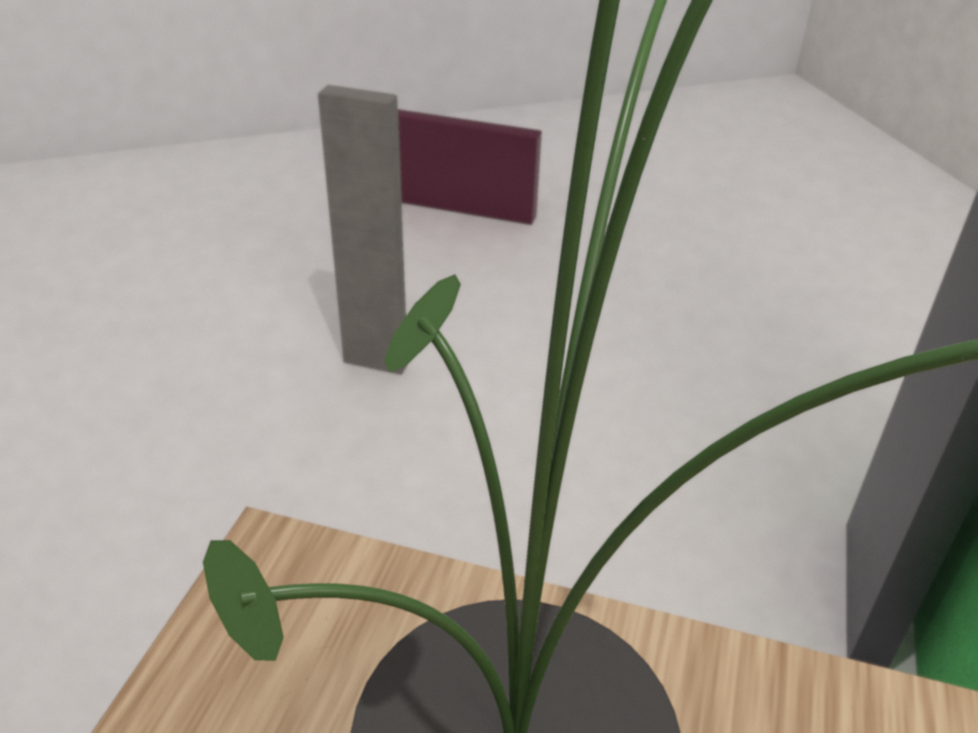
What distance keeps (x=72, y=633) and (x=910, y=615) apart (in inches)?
47.73

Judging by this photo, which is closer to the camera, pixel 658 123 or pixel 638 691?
pixel 658 123

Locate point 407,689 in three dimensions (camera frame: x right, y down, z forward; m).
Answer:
(-0.030, 0.118, 0.338)

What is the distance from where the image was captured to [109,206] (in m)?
2.39

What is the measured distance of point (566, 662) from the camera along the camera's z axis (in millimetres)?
348

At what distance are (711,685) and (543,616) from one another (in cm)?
14.4

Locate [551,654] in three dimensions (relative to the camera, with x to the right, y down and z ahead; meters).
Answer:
(0.019, 0.090, 0.288)

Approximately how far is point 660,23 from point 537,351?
4.978 feet

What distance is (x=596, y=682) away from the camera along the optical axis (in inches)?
13.46

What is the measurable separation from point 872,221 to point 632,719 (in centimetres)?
235.3

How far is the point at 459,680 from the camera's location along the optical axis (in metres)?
0.34

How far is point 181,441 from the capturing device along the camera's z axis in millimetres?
1718

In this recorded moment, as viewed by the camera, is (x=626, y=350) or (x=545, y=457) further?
(x=626, y=350)

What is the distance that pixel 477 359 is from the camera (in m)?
1.93

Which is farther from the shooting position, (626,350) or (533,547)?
(626,350)

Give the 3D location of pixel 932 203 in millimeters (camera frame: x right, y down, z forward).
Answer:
(1204, -443, 2510)

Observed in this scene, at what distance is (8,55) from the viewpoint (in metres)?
2.40

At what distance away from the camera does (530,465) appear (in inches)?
66.49

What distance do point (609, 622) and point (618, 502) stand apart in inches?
45.29

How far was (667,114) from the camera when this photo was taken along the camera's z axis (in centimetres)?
293.2

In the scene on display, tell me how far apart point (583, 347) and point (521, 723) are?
0.518 feet

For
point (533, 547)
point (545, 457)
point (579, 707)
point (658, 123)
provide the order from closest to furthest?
point (658, 123) → point (545, 457) → point (533, 547) → point (579, 707)

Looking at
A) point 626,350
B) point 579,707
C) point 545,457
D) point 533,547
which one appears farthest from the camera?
point 626,350
